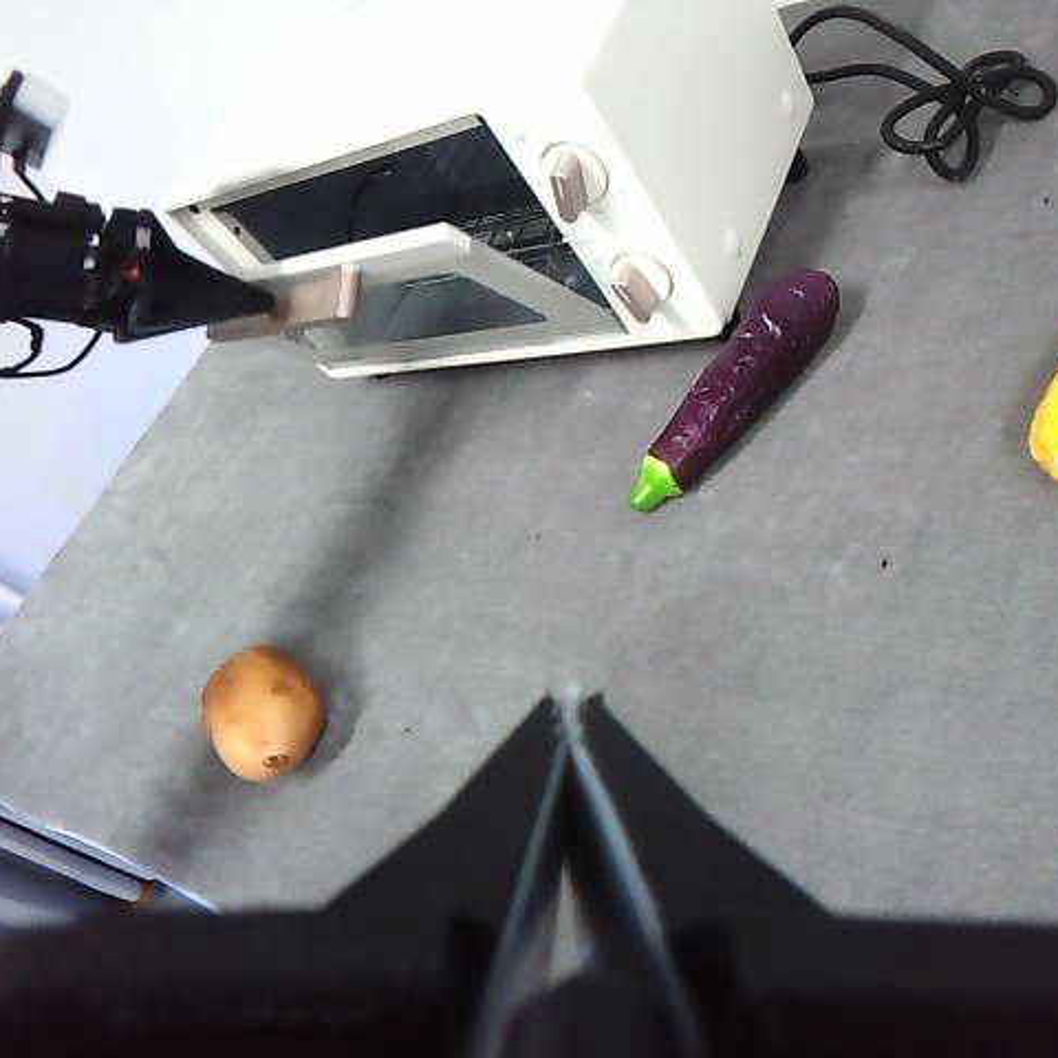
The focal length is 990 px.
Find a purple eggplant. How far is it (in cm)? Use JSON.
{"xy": [787, 325], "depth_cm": 54.2}
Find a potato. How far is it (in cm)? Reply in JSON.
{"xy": [263, 710], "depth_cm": 55.3}
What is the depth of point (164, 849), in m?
0.606
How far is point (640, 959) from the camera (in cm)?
8.2
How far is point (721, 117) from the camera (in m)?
0.559
